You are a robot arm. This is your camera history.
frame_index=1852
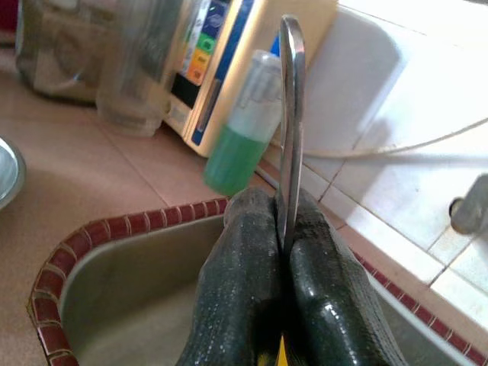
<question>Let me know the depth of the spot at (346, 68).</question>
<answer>Approximately 44.7 centimeters.</answer>
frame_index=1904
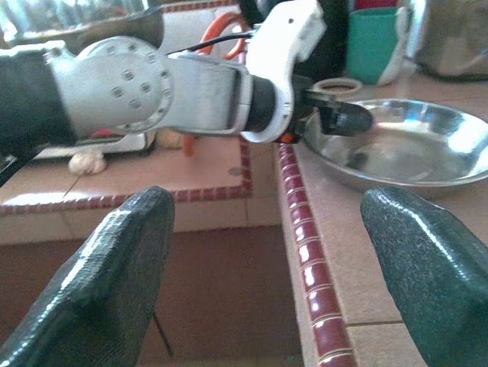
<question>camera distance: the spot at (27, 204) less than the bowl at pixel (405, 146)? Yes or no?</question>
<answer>No</answer>
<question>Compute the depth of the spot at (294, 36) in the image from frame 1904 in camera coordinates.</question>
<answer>Looks like 23.6 centimeters.</answer>
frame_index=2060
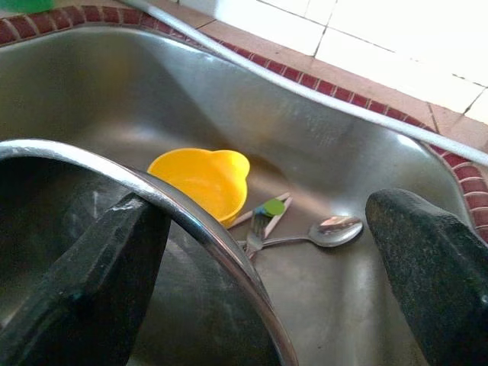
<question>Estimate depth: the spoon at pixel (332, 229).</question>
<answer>Estimated at 35.1 centimeters.</answer>
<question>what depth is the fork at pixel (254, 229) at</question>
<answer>That's 34.3 centimeters.</answer>
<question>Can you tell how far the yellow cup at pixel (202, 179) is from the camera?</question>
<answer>33.5 centimeters, roughly.</answer>
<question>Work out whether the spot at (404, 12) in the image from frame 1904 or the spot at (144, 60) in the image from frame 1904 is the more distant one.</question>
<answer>The spot at (404, 12) in the image from frame 1904 is the farther one.</answer>
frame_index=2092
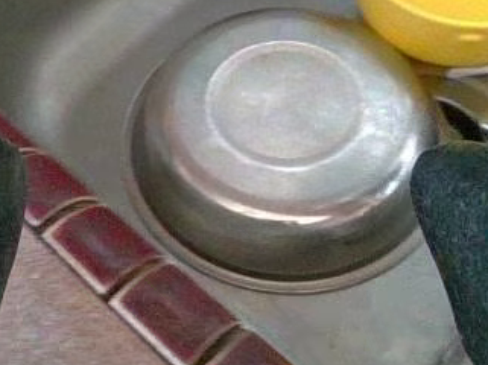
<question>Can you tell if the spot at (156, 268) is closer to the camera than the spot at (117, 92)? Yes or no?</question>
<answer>Yes</answer>
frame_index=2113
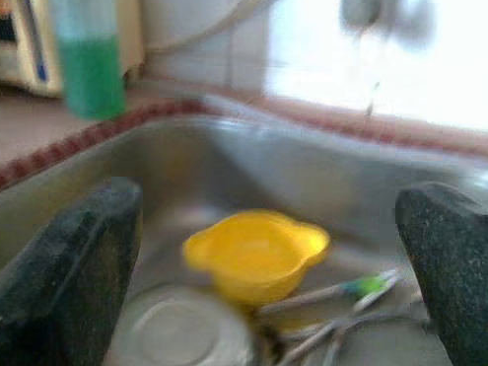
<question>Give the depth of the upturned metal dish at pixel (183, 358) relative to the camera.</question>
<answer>31.7 centimeters or so.</answer>
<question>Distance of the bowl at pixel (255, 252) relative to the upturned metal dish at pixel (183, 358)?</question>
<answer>12.0 centimeters or so.</answer>
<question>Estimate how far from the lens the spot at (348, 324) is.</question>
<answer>Depth: 36.9 centimeters.</answer>
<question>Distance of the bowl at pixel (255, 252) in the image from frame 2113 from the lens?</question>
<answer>That's 39.4 centimeters.</answer>
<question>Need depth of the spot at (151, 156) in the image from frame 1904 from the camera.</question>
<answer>Around 55.2 centimeters.</answer>
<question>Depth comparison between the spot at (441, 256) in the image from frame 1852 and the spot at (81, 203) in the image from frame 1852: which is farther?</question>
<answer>The spot at (441, 256) in the image from frame 1852.</answer>
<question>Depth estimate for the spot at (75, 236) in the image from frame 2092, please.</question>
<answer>11.4 centimeters, roughly.</answer>
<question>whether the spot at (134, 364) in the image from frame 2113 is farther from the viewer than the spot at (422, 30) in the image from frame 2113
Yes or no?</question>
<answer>No</answer>
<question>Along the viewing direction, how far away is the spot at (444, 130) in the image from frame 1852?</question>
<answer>Close to 37.8 centimeters.</answer>
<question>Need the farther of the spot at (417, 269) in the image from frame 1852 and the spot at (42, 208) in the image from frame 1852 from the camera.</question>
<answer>The spot at (417, 269) in the image from frame 1852 lies farther out.</answer>
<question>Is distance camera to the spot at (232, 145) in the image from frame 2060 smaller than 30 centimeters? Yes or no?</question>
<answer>No</answer>
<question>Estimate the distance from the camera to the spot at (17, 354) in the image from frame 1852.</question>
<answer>It's about 15.1 centimeters away.</answer>
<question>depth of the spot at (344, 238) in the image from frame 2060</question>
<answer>Somewhere near 34.3 centimeters.</answer>
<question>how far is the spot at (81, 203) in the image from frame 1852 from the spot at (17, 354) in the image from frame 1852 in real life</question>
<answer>Best guess: 12.8 centimeters.</answer>
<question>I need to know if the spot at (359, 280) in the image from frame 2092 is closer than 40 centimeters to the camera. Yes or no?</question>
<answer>Yes</answer>
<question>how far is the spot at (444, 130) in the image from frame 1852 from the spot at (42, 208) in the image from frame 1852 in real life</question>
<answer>Approximately 43.6 centimeters.</answer>
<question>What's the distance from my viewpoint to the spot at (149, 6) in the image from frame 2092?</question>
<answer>That's 33.0 centimeters.</answer>
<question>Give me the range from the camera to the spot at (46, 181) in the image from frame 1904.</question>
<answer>It's about 52.1 centimeters away.</answer>
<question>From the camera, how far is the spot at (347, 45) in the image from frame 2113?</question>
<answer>Depth: 43.1 centimeters.</answer>
